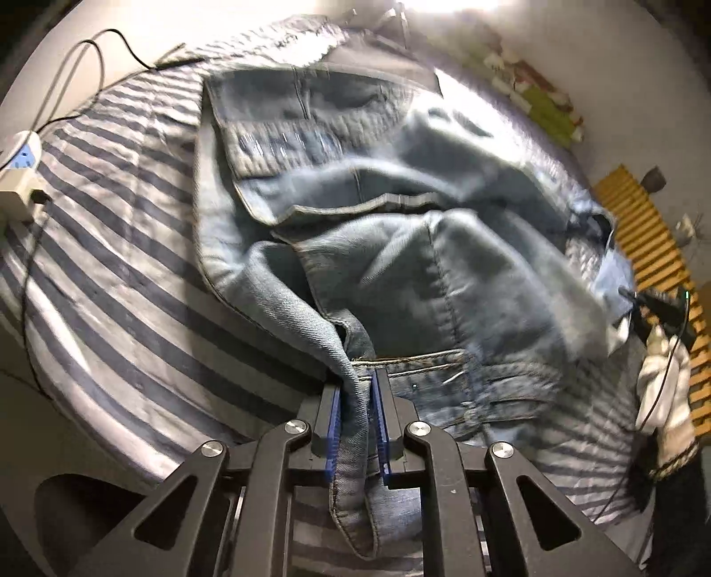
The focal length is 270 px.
Tell me the distance from the viewpoint to the point at column 441, row 203. Answer in inches.
Depth: 8.5 inches.
Tell me the distance from the viewpoint to the denim jacket located at column 400, row 248. Answer in inches.
Depth: 6.0 inches.
Tell me the distance from the viewpoint to the point at column 360, row 175. Answer in inches.
Depth: 7.9 inches.
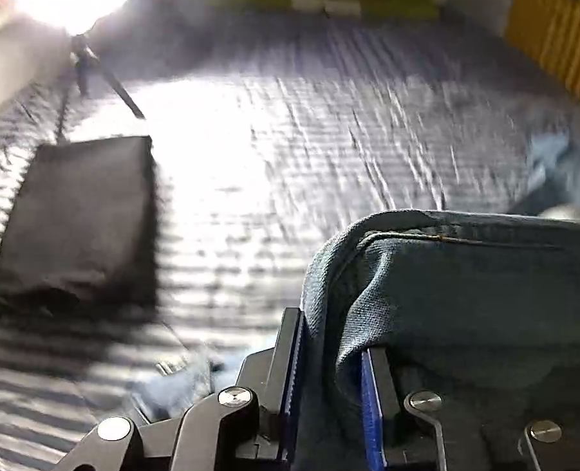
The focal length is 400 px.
Tell me the distance from the viewpoint to the striped bed sheet located at column 302, row 140. Answer in inches.
Depth: 23.2 inches.
Tell me the distance from the viewpoint to the point at column 502, row 194. Answer in inches.
Depth: 20.0 inches.
Tell me the distance from the viewpoint to the point at column 239, row 394. Answer in inches.
Depth: 3.2 inches.
